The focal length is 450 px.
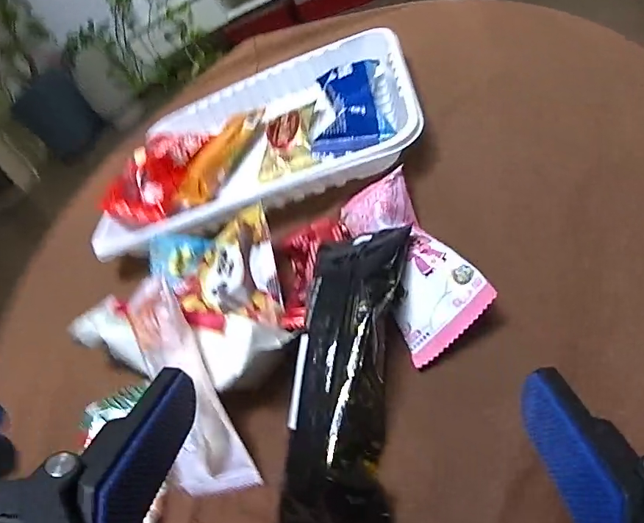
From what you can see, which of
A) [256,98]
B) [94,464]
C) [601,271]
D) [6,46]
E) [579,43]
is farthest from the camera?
[6,46]

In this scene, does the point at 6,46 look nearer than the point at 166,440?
No

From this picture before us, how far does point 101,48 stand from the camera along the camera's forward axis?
1.80 meters

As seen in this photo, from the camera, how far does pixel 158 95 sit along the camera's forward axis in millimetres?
2055

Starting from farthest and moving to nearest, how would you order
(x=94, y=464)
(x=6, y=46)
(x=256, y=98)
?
(x=6, y=46) > (x=256, y=98) > (x=94, y=464)

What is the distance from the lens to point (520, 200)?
0.727ft

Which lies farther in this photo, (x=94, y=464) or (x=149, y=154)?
(x=149, y=154)

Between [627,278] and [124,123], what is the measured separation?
7.786 ft

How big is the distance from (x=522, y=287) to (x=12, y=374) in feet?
1.42

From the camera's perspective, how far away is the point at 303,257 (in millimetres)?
258

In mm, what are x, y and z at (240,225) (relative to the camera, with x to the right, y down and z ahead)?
(-48, -21, 259)

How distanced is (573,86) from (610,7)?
52.15 inches

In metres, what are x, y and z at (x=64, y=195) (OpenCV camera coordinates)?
(-1.287, -0.315, 1.957)

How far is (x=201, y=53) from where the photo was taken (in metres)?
1.83

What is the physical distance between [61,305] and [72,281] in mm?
29

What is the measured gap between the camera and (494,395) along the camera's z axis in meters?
0.17

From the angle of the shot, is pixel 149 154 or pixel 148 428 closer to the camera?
pixel 148 428

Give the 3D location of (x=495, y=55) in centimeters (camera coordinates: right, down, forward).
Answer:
(13.7, -16.5, 31.4)

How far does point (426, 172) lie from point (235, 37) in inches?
75.77

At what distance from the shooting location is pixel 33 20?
5.744 feet

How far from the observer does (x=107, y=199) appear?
345 mm

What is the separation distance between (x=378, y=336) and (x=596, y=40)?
286mm

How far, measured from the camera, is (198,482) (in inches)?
7.68
